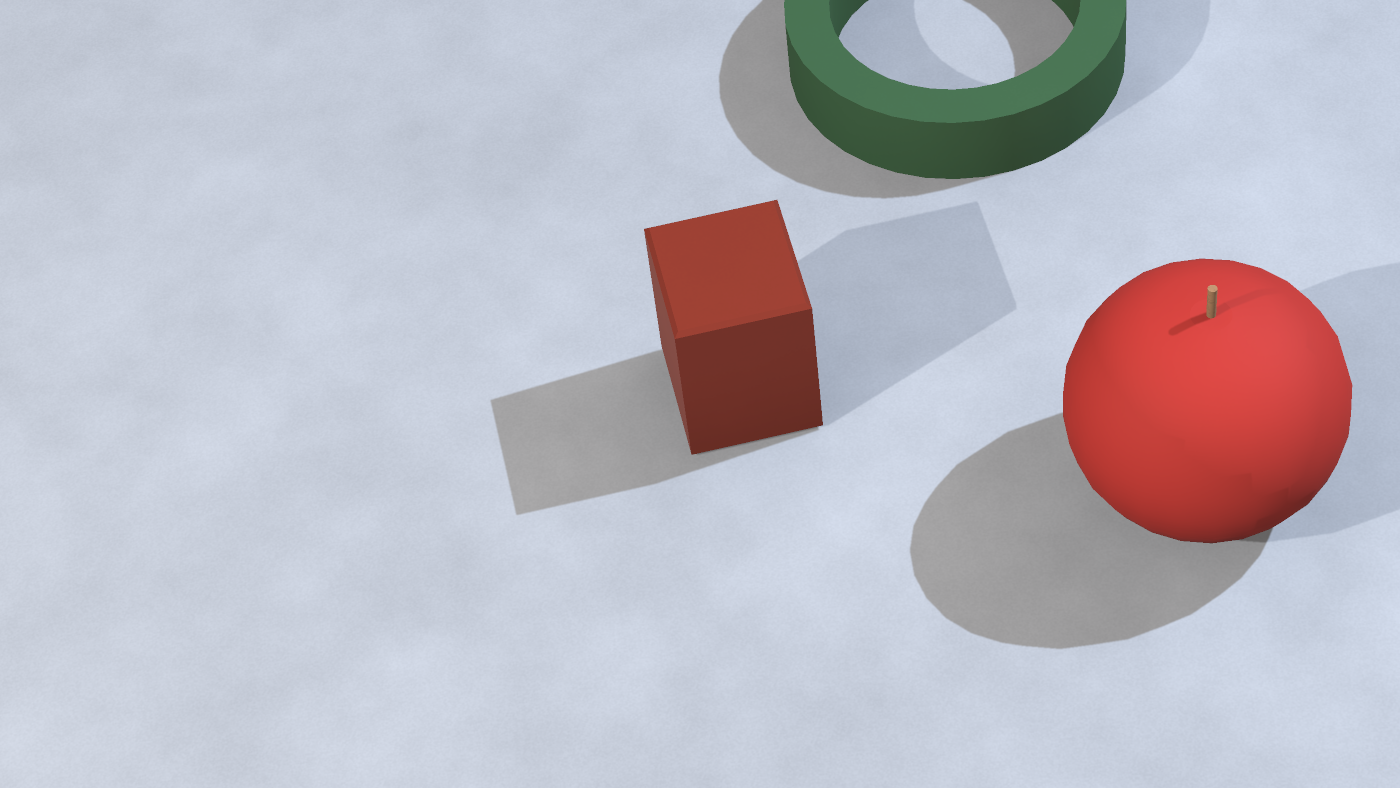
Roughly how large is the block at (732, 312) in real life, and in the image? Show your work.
Actual span ≈ 6.5 cm
Edges: (711, 214), (761, 438)
Apparent span = √((761 - 711)² + (438 - 214)²) = 230 px
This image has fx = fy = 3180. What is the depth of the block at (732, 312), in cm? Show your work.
Distance = focal length · actual span / apparent span = 3180 · 6.5 / 230 = 89.9 cm
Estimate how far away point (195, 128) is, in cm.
99.1
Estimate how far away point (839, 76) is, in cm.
94.7
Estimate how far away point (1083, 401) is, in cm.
82.8
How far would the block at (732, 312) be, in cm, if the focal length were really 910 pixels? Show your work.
Distance = focal length · actual span / apparent span = 910 · 6.5 / 230 = 25.7 cm
